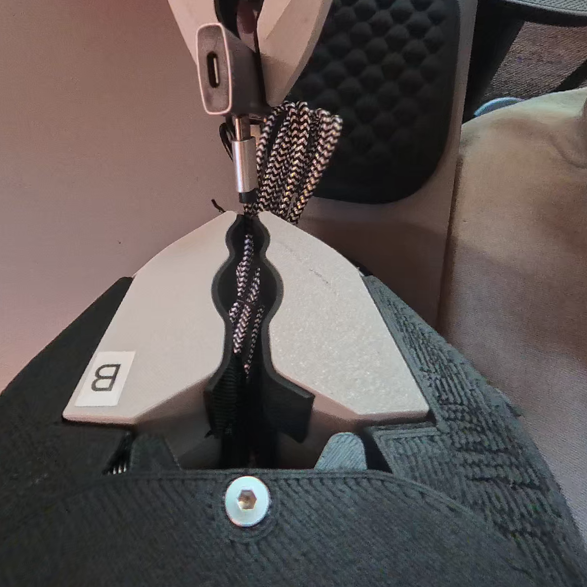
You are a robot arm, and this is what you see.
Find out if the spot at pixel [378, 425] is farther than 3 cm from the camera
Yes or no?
yes
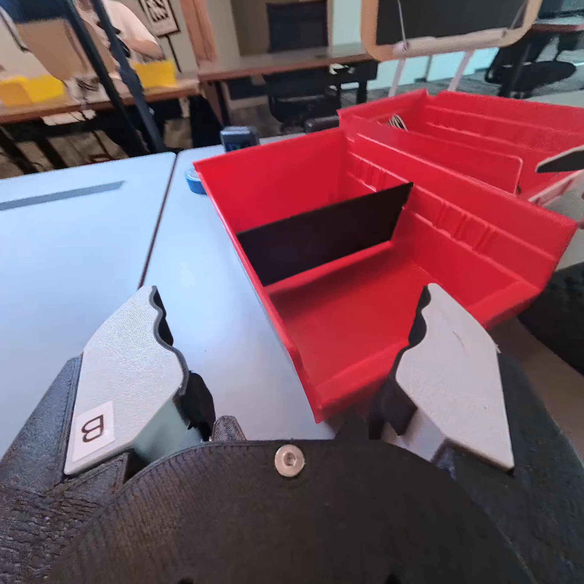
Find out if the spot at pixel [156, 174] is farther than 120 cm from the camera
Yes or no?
no
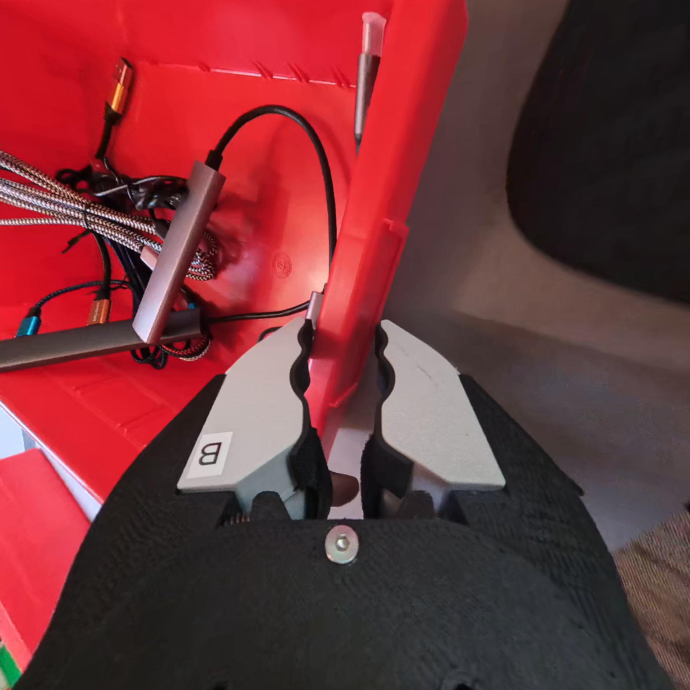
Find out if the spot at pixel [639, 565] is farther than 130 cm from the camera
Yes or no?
no
